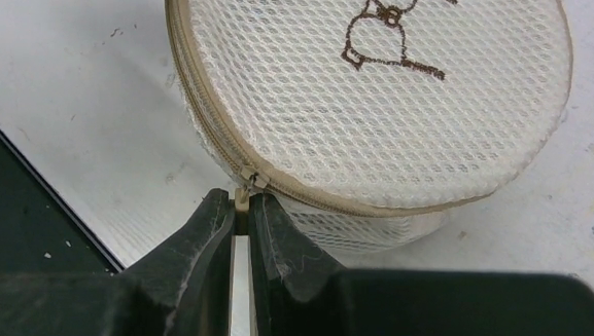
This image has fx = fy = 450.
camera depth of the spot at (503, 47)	0.173 m
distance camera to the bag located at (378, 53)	0.160 m
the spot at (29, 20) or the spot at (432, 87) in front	the spot at (432, 87)
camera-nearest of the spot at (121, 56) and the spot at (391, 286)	the spot at (391, 286)
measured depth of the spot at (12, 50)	0.314 m
